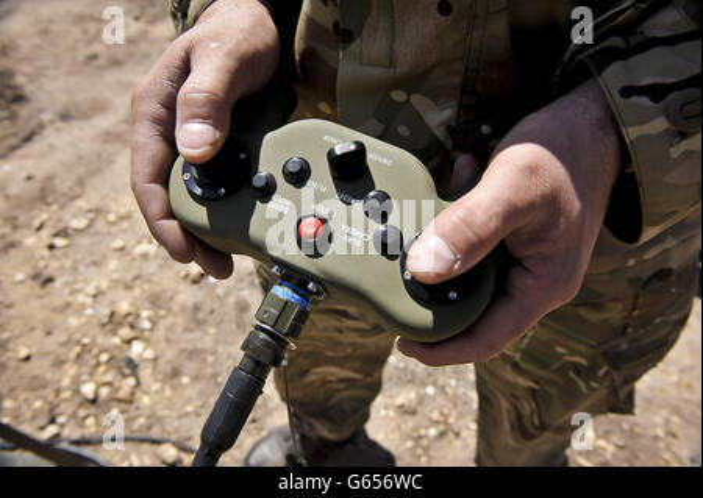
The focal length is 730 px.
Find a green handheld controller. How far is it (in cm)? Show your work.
Position in the image: (328, 214)
Edges: (178, 158), (485, 305)
Apparent size = √((485 - 178)² + (305 - 158)²) = 340 px
True size ≈ 15.5 cm
Distance = focal length · true size / apparent size = 730 · 15.5 / 340 = 33.3 cm
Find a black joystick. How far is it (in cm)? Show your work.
Position in the image: (219, 172)
Edges: (188, 189), (249, 156)
Apparent size = √((249 - 188)² + (189 - 156)²) = 69 px
True size ≈ 3.2 cm
Distance = focal length · true size / apparent size = 730 · 3.2 / 69 = 33.9 cm
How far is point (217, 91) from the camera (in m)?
0.342
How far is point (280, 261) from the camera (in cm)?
32.8
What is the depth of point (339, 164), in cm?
33.0
